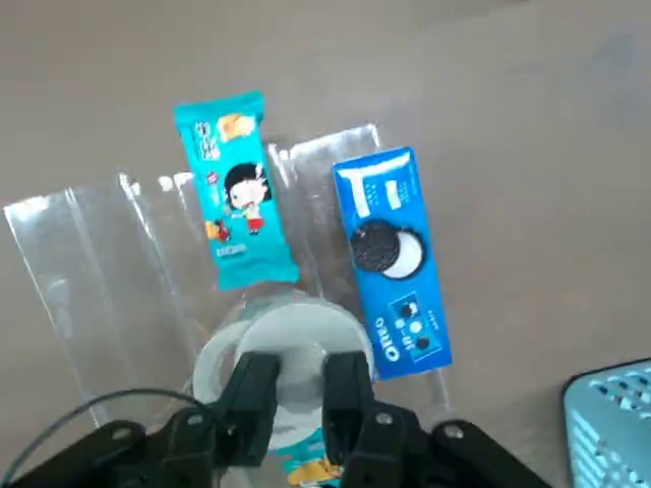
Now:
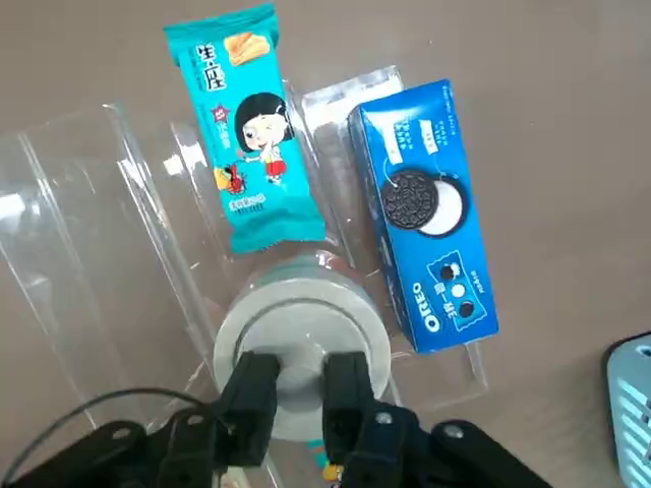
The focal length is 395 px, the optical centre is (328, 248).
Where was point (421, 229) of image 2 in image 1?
[384, 272]
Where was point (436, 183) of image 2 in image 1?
[399, 234]
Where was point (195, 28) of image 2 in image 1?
[196, 109]
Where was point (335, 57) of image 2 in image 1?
[323, 113]
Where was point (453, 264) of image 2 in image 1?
[411, 304]
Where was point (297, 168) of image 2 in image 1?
[273, 223]
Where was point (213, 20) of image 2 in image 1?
[210, 103]
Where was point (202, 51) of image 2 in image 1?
[200, 128]
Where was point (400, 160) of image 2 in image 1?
[367, 213]
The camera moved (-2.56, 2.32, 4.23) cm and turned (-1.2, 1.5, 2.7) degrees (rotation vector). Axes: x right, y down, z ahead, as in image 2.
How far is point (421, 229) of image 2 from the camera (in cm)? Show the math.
Same point in image 1: (384, 272)
Lens distortion: small
Corrected for the turn = (384, 272) rotated by (1.2, -1.5, -2.7) degrees = (374, 261)
Shift in x = 374 - 421 = -47 px
Pixels from centre = 374 - 328 = 46 px
Depth = (focal length × move right - pixels from centre × move ahead) / shift = (395 × (-2.56) - 46 × 4.23) / (-47) = (-1011.2 - 194.58) / (-47) = -1205.78 / (-47) = 25.7 cm
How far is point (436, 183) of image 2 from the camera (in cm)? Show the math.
Same point in image 1: (399, 234)
Lens distortion: small
Corrected for the turn = (399, 234) rotated by (1.2, -1.5, -2.7) degrees = (388, 223)
Shift in x = 388 - 436 = -48 px
Pixels from centre = 388 - 328 = 60 px
Depth = (focal length × move right - pixels from centre × move ahead) / shift = (395 × (-2.56) - 60 × 4.23) / (-48) = (-1011.2 - 253.8) / (-48) = -1265 / (-48) = 26.4 cm
